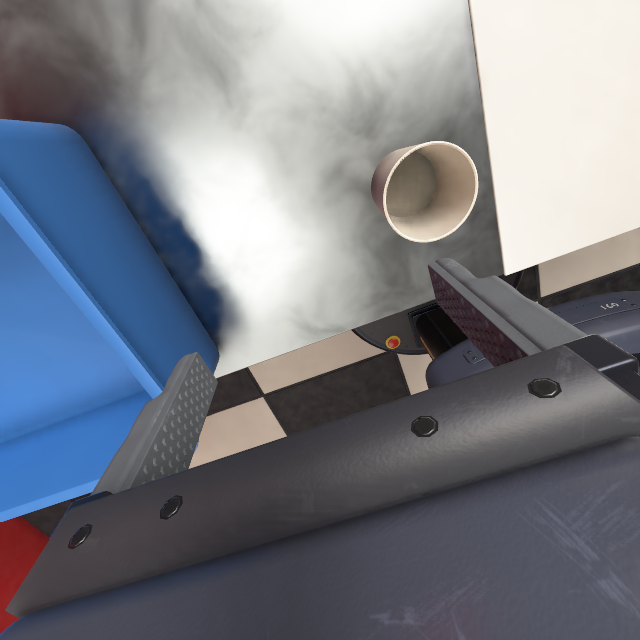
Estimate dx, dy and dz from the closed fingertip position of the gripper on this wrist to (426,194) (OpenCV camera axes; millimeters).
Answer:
(100, -119, 154)

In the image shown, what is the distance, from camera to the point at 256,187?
12.09 inches

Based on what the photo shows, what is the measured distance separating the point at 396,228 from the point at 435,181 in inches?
3.43

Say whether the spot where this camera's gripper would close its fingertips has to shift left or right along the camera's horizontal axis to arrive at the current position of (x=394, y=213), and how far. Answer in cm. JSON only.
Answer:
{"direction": "right", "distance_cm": 7.2}

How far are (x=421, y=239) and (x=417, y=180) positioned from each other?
0.076 meters

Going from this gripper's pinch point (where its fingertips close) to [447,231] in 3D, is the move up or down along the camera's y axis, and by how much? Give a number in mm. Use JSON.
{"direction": "up", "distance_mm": 72}

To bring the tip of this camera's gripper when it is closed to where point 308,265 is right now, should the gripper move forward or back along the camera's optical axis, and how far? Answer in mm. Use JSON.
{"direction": "forward", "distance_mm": 188}

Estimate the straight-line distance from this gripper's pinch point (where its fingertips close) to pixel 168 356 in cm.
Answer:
18.1

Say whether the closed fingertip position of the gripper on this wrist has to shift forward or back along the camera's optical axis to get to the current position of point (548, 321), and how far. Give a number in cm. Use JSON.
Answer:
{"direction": "back", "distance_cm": 6.9}

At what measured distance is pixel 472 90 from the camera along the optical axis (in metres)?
0.282

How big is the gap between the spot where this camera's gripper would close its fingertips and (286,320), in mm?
219

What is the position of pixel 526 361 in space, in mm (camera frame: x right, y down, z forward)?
(38, 8, 63)

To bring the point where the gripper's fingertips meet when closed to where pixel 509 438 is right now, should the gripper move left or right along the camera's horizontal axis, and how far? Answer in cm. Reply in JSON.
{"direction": "right", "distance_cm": 3.1}

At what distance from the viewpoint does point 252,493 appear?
0.198 ft

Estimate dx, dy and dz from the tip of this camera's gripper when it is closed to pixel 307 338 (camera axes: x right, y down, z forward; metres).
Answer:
(-0.012, 0.018, 0.228)

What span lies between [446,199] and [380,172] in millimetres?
62

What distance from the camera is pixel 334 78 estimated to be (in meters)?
0.273

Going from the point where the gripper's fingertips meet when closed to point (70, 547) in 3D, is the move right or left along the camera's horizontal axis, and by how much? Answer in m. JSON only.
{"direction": "left", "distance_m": 0.047}

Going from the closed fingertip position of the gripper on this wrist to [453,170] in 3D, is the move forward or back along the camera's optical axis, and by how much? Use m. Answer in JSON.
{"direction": "forward", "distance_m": 0.112}

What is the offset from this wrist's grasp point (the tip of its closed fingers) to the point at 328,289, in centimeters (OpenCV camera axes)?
(1.1, -3.6, 20.1)
